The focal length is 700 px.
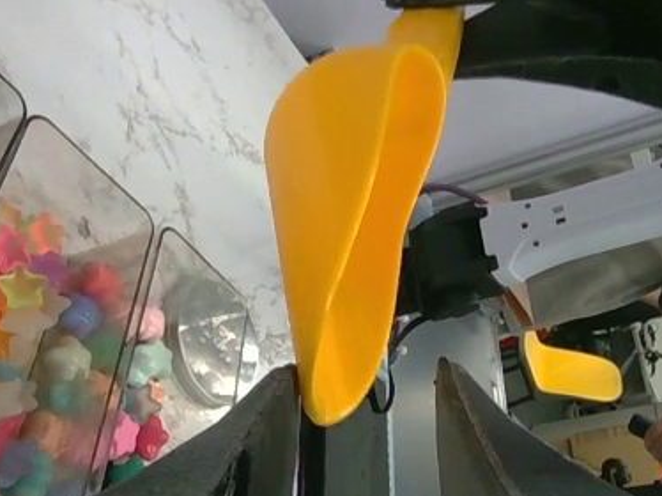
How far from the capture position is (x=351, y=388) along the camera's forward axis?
174 millimetres

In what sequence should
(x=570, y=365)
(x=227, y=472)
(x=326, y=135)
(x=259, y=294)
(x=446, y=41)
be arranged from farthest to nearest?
(x=570, y=365)
(x=259, y=294)
(x=446, y=41)
(x=326, y=135)
(x=227, y=472)

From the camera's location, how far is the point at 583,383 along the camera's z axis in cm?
339.5

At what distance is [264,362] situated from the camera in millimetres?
509

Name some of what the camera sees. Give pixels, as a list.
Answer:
- scoop [354,209]

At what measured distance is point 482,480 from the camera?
8.1 cm

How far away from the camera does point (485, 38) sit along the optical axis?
0.26 metres

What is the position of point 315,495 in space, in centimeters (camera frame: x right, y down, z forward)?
(-1.1, 19.0, 52.7)

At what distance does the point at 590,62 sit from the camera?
0.25m

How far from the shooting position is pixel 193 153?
502 millimetres

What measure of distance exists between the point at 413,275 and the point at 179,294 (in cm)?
25.7

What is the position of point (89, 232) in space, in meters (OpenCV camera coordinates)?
(-0.131, -0.008, 0.387)

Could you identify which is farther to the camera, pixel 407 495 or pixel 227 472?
pixel 407 495

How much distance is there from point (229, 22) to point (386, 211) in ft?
1.47

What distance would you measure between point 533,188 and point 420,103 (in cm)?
78.1

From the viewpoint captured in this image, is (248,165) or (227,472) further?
(248,165)

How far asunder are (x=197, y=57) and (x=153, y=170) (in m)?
0.13

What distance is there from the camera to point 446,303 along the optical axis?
59.6cm
